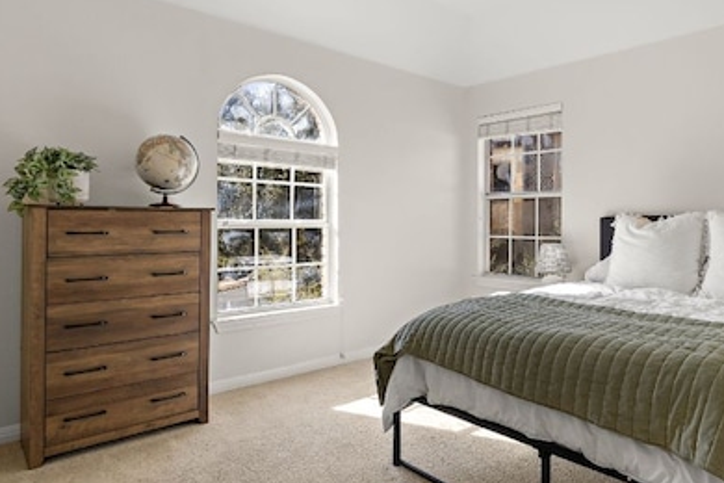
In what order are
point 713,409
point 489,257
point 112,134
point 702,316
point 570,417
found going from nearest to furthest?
point 713,409, point 570,417, point 702,316, point 112,134, point 489,257

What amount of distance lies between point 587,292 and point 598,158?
62.0 inches

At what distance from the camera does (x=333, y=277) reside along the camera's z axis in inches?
175

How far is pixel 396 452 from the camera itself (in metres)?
2.55

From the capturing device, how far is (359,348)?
14.9 feet

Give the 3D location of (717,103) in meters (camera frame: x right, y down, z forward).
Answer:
(2.46, -0.96, 3.32)

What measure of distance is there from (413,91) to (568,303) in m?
2.82

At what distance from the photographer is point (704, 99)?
11.1ft

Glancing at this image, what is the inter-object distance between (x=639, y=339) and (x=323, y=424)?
6.38 feet

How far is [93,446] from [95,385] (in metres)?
0.33

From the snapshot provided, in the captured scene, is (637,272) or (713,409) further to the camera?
(637,272)

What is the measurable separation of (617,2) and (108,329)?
151 inches

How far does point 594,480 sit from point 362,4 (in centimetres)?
345

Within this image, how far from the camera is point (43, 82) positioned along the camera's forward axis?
126 inches

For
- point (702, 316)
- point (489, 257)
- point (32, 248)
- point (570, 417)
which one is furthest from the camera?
point (489, 257)

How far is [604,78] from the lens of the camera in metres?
3.99

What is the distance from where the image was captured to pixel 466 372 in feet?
7.12

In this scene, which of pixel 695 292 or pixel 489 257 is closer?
pixel 695 292

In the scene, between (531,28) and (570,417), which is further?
(531,28)

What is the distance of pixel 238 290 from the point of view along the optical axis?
406cm

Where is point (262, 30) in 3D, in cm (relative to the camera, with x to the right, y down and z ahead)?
(-68, -151, 391)

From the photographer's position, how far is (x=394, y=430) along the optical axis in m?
2.54

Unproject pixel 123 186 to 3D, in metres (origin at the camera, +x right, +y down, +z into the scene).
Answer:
(-1.40, -0.33, 3.43)
